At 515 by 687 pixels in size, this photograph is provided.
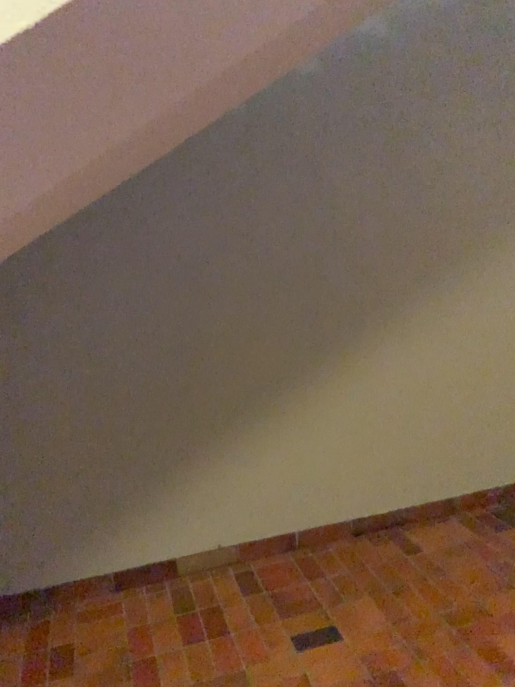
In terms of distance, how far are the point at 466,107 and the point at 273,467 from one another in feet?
6.57

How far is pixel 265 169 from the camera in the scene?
2580 millimetres

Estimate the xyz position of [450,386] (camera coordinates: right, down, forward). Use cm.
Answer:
(103, 27, 303)

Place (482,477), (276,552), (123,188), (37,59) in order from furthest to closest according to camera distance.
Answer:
(482,477) → (276,552) → (123,188) → (37,59)

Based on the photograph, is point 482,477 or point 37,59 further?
point 482,477

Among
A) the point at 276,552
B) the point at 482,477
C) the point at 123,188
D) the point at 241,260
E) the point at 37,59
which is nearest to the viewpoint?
the point at 37,59

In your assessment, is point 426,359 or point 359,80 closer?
point 359,80

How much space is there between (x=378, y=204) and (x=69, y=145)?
6.52 ft

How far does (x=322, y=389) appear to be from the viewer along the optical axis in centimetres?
284

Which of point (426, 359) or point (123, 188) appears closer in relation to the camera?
point (123, 188)

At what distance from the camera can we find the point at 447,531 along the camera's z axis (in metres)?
2.94

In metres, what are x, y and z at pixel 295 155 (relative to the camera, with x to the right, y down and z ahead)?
(0.18, -0.82, 2.61)

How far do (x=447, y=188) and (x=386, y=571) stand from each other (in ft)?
6.13

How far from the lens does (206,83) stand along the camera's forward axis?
3.83 ft

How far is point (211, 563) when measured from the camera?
2.77m

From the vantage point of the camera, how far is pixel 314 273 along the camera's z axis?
108 inches

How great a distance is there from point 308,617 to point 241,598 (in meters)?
0.32

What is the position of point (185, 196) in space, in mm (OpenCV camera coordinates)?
(-311, -610, 2504)

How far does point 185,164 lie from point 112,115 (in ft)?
4.92

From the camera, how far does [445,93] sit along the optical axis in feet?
9.07

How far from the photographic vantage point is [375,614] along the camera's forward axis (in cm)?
238

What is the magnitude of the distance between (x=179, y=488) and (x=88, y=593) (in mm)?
623

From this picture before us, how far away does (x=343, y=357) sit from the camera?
9.33 feet
